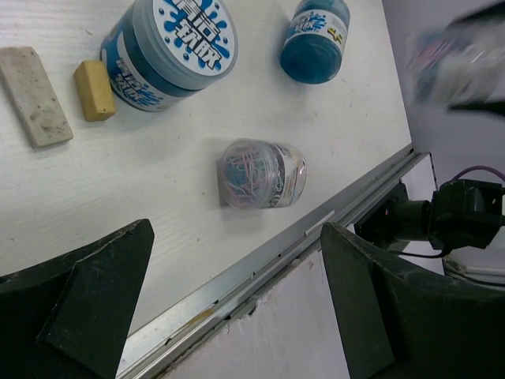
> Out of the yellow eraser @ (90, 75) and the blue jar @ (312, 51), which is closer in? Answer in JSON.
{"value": "yellow eraser"}
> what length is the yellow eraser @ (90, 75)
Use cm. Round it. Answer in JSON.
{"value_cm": 3}
